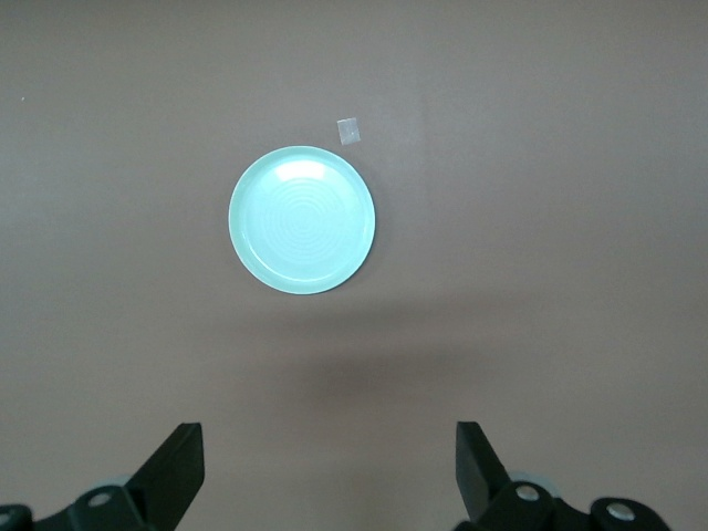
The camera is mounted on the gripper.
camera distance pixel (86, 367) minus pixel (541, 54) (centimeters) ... 8.7
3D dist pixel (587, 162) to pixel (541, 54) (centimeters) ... 13.9
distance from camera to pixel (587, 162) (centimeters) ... 51.6
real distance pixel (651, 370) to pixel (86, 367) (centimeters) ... 75.6
